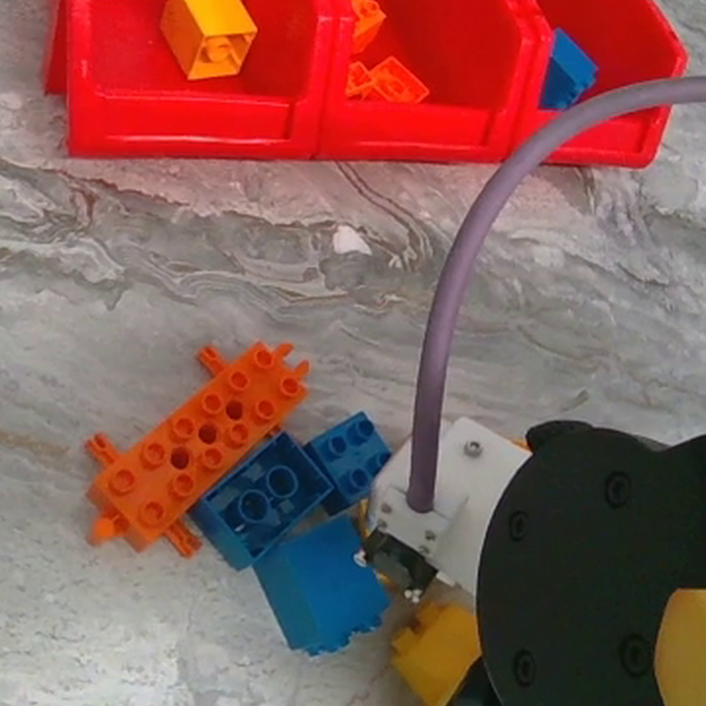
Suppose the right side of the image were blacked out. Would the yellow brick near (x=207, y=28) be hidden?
No
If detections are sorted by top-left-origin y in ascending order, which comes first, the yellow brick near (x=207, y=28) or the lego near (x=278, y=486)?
The yellow brick
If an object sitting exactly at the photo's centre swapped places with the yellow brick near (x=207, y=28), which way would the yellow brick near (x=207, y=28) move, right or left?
Right
